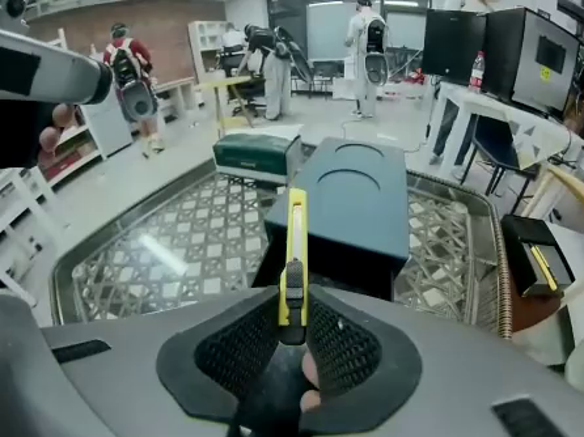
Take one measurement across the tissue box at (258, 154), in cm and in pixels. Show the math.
Real size ≈ 10.7 cm
Opposite edges: (258, 127), (258, 181)
Apparent size = 181 - 127 = 54 px
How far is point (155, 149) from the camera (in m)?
2.346
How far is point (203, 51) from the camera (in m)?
3.586
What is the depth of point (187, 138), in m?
2.552
